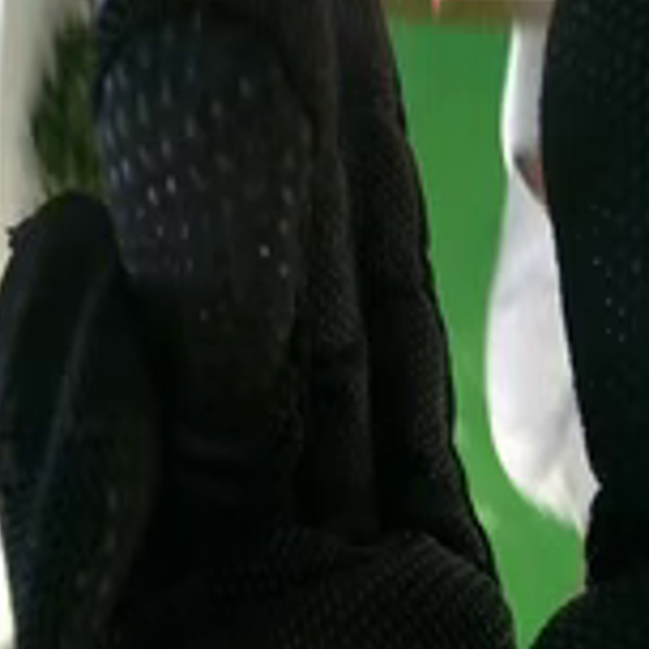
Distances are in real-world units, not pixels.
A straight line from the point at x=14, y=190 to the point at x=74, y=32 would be 0.68 metres long.
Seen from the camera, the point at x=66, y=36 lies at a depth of 2.67 metres.
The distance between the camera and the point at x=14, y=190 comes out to 2.43 metres.
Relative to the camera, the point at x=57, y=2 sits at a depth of 2.59 metres.
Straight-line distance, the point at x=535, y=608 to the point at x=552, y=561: 0.08 metres.
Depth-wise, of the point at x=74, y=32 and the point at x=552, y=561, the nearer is the point at x=552, y=561.
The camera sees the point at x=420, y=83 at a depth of 0.97 metres.
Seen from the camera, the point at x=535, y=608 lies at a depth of 1.16 metres.
